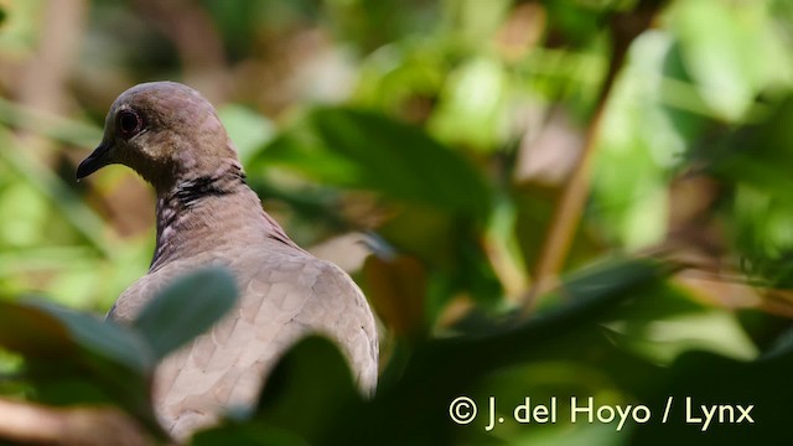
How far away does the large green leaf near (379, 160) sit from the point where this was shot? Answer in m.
about 0.692m

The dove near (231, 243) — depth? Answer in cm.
about 68.1cm

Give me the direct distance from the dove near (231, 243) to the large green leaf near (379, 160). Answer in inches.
about 2.4in

